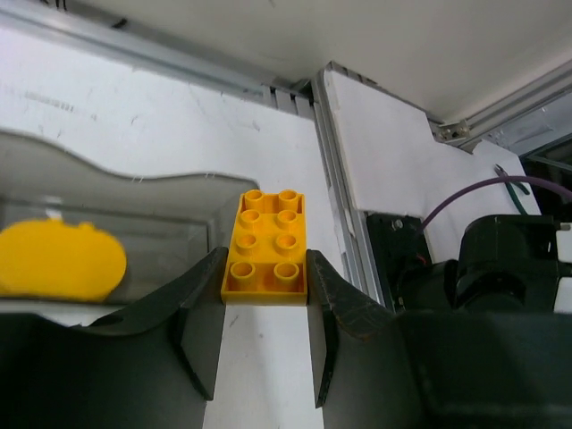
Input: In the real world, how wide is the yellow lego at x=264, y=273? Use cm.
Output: 3.1 cm
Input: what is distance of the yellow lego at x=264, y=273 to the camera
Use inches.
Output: 5.4 in
